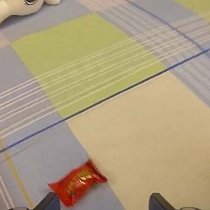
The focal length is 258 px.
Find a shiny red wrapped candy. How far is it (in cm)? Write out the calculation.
Position in the image: (79, 181)
Edge pixels: (69, 171), (85, 193)
Span in pixels = √((85 - 69)² + (193 - 171)²) = 27 px
Actual span ≈ 2.4 cm
Distance from the camera = focal length · actual span / span in pixels = 258 · 2.4 / 27 = 22.9 cm
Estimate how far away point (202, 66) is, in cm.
32.1
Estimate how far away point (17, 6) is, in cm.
36.8
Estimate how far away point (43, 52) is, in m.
0.341
